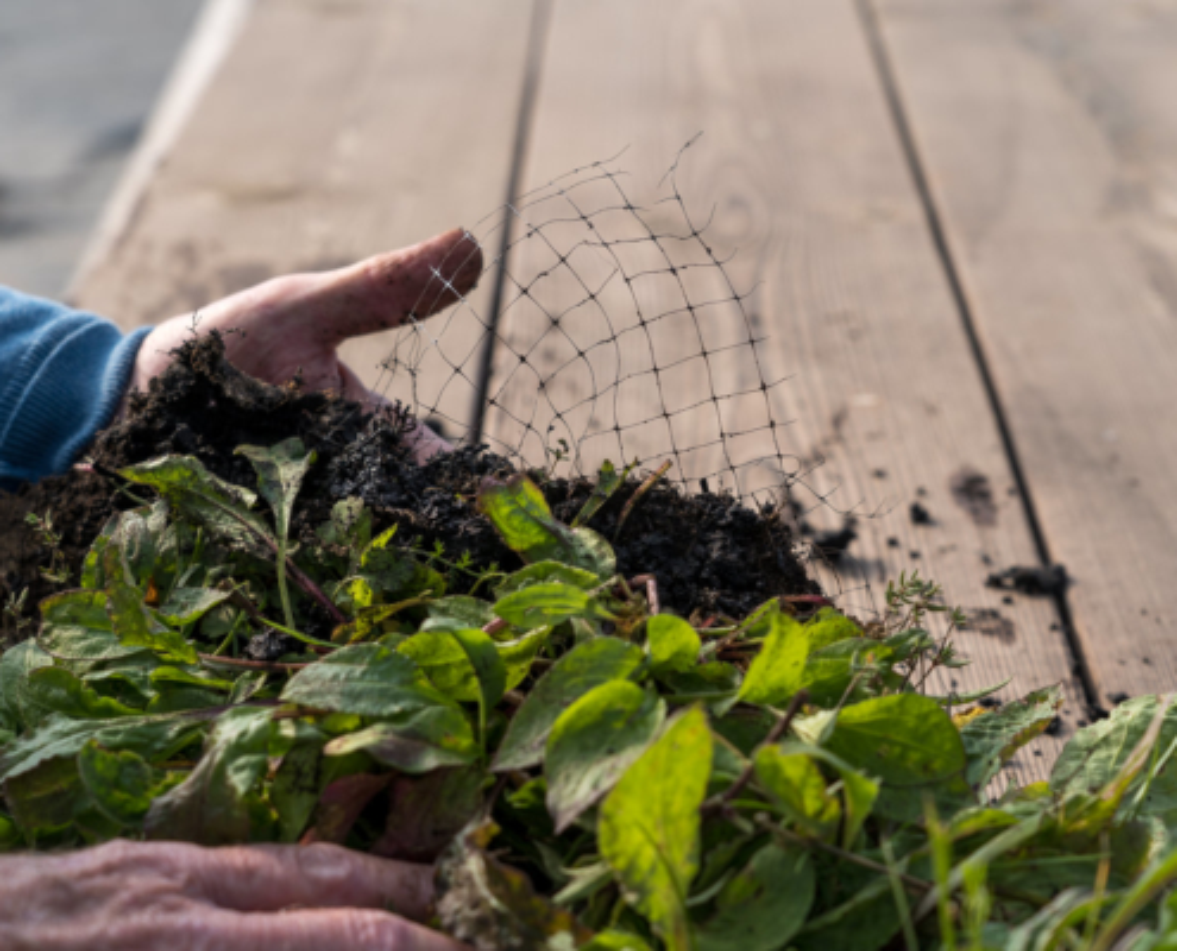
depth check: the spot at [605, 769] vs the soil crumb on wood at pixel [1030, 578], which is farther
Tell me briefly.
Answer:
The soil crumb on wood at pixel [1030, 578], by depth.
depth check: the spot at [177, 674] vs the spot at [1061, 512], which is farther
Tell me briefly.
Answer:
The spot at [1061, 512], by depth.
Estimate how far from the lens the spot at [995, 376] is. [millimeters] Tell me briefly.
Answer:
I'd say 674mm.
